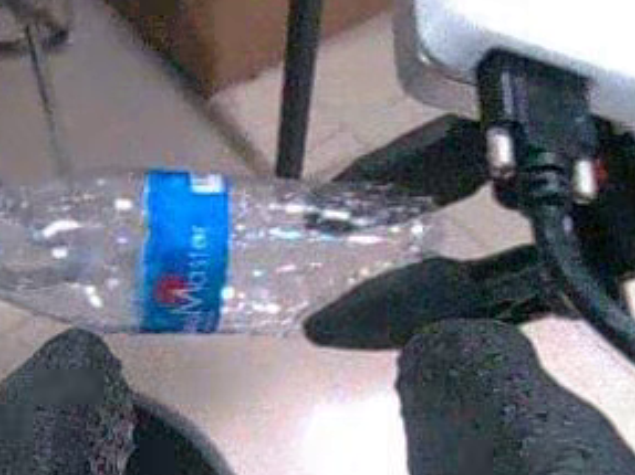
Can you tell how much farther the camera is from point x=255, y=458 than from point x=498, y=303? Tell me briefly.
The additional distance from the camera to point x=255, y=458, beyond point x=498, y=303, is 57.8cm.
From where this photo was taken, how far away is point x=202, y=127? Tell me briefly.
The range from the camera to point x=202, y=127 is 101.2cm.
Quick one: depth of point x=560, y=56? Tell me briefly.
The distance between the lens and point x=560, y=56 is 16.9cm.
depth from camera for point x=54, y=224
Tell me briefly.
The camera sees point x=54, y=224 at a depth of 21.9cm.
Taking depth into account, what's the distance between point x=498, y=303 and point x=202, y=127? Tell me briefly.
A straight line from point x=498, y=303 to point x=202, y=127 would be 82.0cm long.
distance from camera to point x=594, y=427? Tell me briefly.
Point x=594, y=427 has a depth from the camera of 7.7cm.
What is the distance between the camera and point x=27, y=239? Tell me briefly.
Seen from the camera, point x=27, y=239 lies at a depth of 21.7cm.
